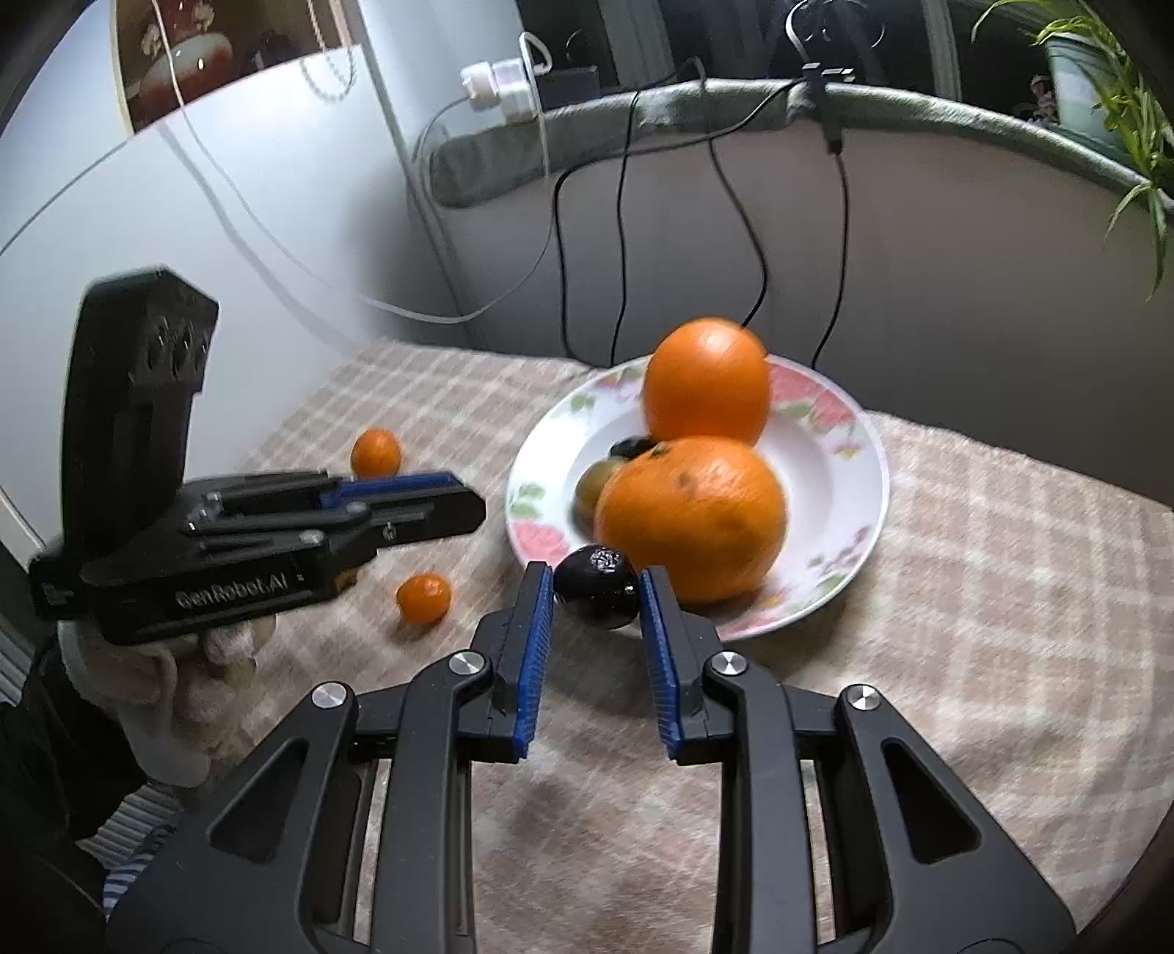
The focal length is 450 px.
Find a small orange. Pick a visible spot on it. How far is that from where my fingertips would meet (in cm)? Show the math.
Where the fingertips would meet: at (594, 589), depth: about 12.9 cm
Small orange: at (706, 382), depth: about 19.2 cm
Ahead = object depth - fingertip depth = 19.2 - 12.9 = 6.3 cm
Right of the fingertips: about 5.0 cm
Down from the fingertips: about -7.2 cm
Total distance = sqrt(ahead^2 + right^2 + down^2) = sqrt(6.3^2 + 5.0^2 + (-7.2)^2) = 10.8 cm
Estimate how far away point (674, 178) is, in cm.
32.0
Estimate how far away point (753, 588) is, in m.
0.16
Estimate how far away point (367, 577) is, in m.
0.24
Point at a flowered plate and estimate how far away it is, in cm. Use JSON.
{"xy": [821, 445], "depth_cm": 20.3}
